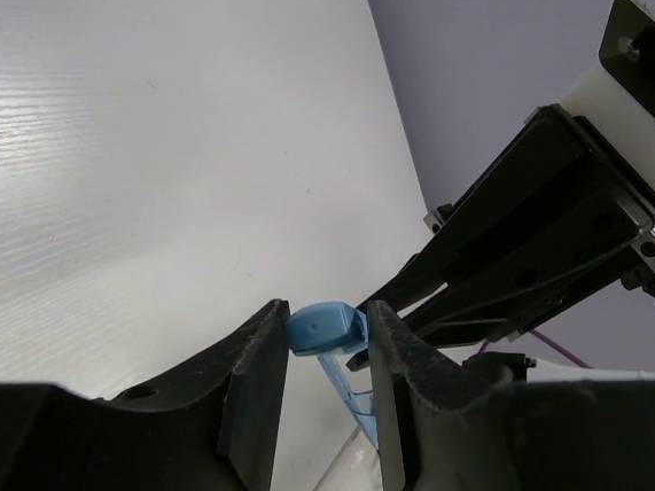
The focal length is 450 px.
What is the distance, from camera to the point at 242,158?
1.242 feet

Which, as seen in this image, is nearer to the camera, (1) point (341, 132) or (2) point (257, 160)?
(2) point (257, 160)

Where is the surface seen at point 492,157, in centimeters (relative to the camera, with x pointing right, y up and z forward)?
(25.6, 13.6, 68.8)

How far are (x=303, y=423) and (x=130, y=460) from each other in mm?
361

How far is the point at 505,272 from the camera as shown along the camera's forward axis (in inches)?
6.56

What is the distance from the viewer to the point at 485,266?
0.175 m

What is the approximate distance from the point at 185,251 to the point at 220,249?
1.26 inches

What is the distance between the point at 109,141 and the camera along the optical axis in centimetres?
28.3

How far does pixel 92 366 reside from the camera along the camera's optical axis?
0.250 meters

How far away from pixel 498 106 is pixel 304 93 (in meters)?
0.341

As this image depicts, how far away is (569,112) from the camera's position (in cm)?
15.9

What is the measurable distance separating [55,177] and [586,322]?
74.1 centimetres

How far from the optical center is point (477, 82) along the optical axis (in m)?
0.665

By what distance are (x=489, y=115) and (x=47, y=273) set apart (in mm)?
621

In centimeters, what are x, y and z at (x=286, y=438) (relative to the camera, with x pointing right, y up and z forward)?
(-3.4, -15.9, 36.5)

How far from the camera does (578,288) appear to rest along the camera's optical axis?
187 millimetres

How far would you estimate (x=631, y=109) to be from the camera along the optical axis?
150 mm

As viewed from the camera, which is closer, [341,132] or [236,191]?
[236,191]

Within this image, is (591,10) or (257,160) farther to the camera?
(591,10)

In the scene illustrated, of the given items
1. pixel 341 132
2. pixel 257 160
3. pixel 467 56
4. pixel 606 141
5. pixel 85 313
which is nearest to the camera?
pixel 606 141

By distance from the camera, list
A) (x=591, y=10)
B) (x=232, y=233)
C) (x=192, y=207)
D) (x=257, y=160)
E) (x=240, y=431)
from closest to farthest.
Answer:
(x=240, y=431) < (x=192, y=207) < (x=232, y=233) < (x=257, y=160) < (x=591, y=10)

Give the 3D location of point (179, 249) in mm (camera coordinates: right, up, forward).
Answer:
(-101, -3, 311)

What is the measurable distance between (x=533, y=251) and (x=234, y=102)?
29.4cm
